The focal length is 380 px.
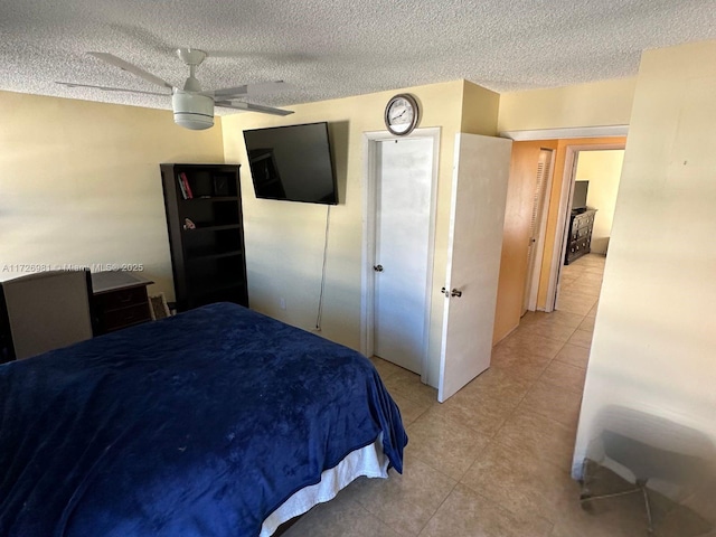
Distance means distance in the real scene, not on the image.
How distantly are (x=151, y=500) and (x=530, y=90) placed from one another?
10.3ft

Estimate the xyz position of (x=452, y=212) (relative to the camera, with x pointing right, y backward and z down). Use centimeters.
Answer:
(63, -252, -38)

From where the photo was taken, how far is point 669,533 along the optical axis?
180cm

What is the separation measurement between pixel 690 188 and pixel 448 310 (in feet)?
4.81

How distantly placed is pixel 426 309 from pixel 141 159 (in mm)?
3120

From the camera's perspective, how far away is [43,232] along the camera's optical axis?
327cm

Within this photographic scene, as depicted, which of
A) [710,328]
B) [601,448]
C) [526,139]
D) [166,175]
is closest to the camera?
[710,328]

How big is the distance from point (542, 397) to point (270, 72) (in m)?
3.05

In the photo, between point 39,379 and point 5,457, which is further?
point 39,379

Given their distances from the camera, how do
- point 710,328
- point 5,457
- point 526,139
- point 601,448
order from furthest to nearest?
point 526,139 → point 601,448 → point 710,328 → point 5,457

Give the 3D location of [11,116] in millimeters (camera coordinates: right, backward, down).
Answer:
(-2755, -2998, -1206)

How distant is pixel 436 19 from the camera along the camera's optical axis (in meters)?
1.46

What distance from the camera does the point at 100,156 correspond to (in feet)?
11.4

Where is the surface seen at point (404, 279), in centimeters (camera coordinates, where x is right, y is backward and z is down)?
(40, -322, 9)

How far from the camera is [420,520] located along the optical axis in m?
1.92

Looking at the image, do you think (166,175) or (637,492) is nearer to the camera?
(637,492)

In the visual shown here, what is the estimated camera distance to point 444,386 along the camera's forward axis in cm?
285

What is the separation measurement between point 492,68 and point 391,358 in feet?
7.98

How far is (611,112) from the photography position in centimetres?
241

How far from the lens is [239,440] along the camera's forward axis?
152 cm

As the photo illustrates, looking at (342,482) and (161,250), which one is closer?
(342,482)

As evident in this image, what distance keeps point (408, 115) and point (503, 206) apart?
1.06m

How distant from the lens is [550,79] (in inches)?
93.9
